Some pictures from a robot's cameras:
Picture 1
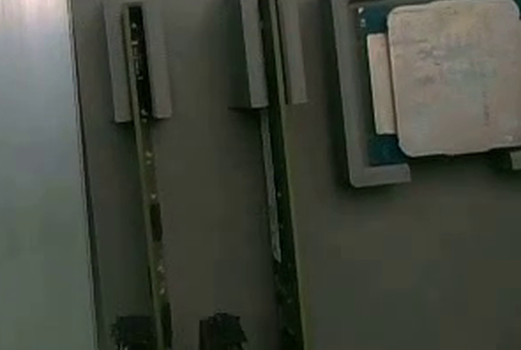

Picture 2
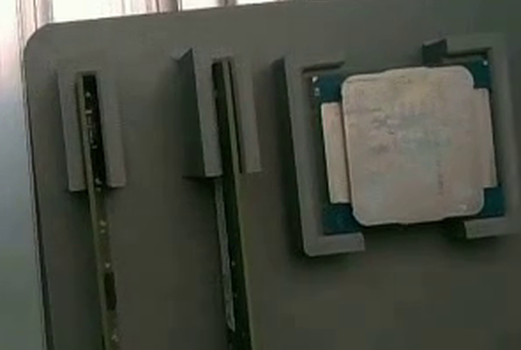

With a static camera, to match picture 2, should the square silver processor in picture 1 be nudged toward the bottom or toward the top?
Toward the bottom.

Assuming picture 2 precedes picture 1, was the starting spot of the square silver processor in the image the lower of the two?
Yes.

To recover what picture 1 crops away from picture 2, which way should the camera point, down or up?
Up.

